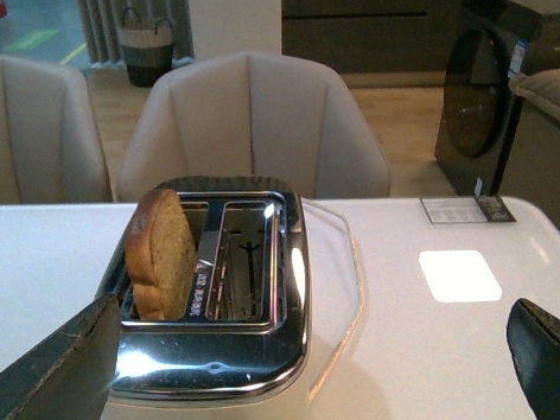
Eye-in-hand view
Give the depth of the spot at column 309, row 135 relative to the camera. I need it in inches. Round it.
Roughly 36 in from the viewpoint.

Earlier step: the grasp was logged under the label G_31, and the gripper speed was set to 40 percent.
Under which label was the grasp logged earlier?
Label G_31

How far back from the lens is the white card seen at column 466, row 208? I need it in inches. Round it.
It's about 30 in away.

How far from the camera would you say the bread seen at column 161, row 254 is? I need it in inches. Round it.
It's roughly 13 in from the lens.

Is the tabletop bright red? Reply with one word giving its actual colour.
White

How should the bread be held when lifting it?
Gently, by its exposed top part

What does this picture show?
A shiny toaster with a slice of bread in one slot stands on a white table, with pale chairs behind it and gripper fingers at the edges.

